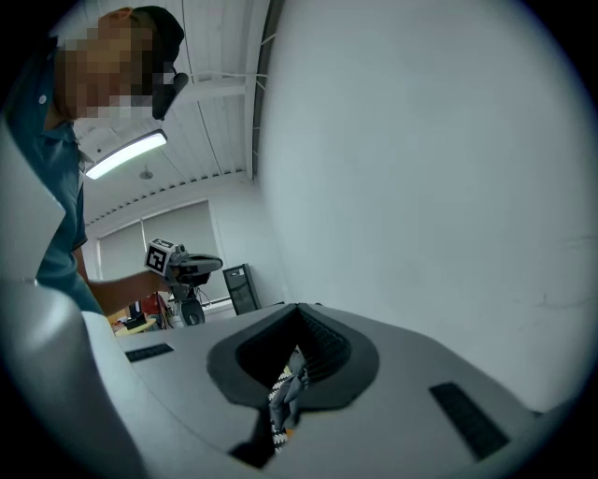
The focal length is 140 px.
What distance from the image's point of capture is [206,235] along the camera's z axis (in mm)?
2476

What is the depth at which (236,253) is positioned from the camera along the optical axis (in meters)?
2.488

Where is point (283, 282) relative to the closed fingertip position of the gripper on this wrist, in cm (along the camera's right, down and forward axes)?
(-30.8, 84.0, 241.8)

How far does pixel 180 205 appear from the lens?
91.67 inches

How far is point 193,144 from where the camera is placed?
1532mm

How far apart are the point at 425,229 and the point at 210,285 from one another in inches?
123.04

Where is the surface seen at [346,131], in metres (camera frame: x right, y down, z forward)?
(0.161, -0.361, 0.419)

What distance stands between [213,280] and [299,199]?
250.1cm

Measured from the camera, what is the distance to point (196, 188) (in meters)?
2.445

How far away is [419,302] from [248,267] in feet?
7.874

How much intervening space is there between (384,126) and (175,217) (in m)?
3.477

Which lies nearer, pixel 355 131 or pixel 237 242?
pixel 355 131

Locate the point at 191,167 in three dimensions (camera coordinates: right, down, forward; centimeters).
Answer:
(-191.4, -115.5, 196.1)

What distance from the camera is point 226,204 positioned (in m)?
2.584

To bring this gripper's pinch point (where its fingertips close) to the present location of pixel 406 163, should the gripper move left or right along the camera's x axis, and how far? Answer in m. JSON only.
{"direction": "right", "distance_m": 0.269}

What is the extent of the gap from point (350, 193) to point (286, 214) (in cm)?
93.4

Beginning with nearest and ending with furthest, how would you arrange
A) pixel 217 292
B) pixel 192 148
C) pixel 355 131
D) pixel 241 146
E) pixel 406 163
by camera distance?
pixel 406 163, pixel 355 131, pixel 192 148, pixel 241 146, pixel 217 292

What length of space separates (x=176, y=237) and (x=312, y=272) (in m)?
2.906

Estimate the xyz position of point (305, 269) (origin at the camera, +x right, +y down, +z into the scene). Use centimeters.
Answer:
(4.1, 32.1, 123.4)

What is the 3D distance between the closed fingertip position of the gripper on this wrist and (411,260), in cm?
38.2

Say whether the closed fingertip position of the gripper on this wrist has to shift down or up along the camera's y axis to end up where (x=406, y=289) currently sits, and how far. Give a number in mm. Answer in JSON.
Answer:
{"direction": "down", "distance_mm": 114}

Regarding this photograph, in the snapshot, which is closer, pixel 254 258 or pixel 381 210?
pixel 381 210

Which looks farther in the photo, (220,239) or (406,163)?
(220,239)

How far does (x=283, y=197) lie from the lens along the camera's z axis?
1.327 m

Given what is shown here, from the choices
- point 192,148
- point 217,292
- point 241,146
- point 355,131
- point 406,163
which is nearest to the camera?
point 406,163

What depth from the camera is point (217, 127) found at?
1445 millimetres

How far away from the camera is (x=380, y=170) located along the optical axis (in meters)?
0.355
